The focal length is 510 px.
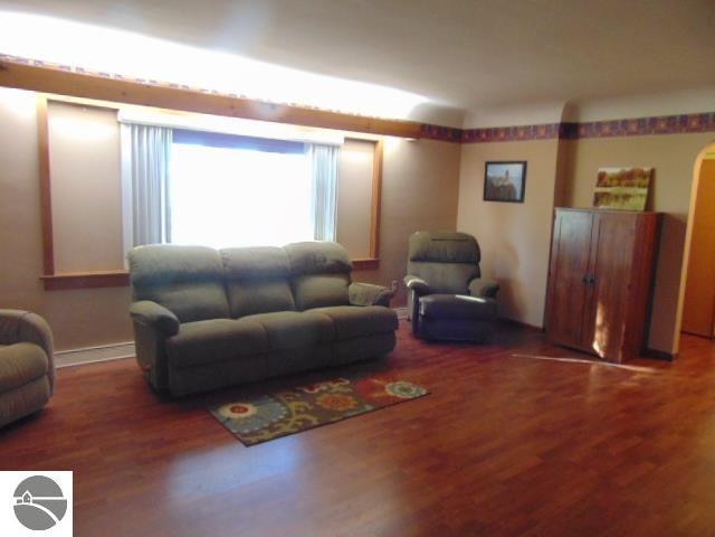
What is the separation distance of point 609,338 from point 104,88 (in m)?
4.72

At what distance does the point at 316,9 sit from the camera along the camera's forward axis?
2.87 meters

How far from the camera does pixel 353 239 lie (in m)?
5.66

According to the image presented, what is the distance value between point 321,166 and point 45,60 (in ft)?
8.08

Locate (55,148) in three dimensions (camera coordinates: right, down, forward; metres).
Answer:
(-2.27, -0.90, 3.83)

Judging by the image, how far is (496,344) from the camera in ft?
16.8

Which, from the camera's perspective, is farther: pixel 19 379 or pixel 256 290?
pixel 256 290

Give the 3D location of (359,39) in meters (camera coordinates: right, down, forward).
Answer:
(0.01, -1.51, 3.38)

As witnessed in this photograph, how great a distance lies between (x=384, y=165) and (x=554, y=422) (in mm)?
3336

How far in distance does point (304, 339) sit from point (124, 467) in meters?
1.57

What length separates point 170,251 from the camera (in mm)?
3971

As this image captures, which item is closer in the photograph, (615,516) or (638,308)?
(615,516)

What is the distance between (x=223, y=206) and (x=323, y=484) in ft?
9.56

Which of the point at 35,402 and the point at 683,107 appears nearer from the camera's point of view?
the point at 35,402

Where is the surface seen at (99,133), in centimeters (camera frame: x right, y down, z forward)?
(-202, -105, 399)

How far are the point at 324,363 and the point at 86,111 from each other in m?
2.68

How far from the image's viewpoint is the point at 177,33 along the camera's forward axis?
3432 millimetres

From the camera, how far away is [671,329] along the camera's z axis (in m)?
4.81

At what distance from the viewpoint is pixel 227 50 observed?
12.5 feet

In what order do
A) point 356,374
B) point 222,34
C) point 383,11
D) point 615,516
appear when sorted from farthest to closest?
point 356,374
point 222,34
point 383,11
point 615,516

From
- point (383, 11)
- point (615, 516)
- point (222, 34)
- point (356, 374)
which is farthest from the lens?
point (356, 374)

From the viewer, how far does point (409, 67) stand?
406cm

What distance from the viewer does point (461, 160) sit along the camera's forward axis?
6.34m
